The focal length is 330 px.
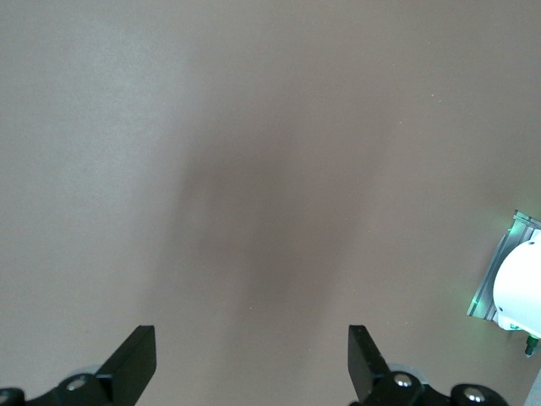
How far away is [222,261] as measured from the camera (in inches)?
15.53

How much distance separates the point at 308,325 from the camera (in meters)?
0.452

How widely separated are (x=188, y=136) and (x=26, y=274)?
0.217 meters

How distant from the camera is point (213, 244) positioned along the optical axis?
0.387 metres

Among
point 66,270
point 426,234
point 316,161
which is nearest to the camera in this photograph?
point 66,270

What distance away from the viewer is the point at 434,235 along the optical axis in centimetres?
49.2

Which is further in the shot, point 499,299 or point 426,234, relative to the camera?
point 499,299

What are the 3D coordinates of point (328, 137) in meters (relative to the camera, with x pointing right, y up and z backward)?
(0.068, 0.086, -0.405)

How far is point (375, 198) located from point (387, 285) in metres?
0.136

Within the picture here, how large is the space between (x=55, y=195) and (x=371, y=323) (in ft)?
1.446

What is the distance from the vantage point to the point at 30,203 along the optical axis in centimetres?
32.0

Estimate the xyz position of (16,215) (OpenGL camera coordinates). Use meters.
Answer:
(-0.251, -0.008, -0.318)

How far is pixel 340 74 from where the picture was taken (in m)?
0.393

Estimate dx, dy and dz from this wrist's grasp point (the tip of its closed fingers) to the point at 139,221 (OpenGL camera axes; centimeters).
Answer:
(-13.5, 4.6, -19.1)

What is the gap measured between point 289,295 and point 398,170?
0.739 ft

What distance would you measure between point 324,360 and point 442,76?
430 millimetres

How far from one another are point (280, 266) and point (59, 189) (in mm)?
260

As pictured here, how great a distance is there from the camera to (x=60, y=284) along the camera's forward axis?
1.126ft

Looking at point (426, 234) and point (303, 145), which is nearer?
point (303, 145)

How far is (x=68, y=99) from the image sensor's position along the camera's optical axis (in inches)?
12.29

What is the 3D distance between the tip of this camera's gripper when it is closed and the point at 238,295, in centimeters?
25.4

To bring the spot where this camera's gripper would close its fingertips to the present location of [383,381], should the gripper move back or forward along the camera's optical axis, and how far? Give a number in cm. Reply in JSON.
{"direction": "back", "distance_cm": 6.0}

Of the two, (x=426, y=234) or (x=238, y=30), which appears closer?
(x=238, y=30)

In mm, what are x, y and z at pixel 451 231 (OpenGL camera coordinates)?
(275, -38, -501)

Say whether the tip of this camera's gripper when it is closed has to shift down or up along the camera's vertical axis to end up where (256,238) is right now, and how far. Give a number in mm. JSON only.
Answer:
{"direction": "up", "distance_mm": 24}

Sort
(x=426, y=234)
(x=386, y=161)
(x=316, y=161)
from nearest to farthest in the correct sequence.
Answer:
(x=316, y=161)
(x=386, y=161)
(x=426, y=234)

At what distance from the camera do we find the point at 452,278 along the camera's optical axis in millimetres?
522
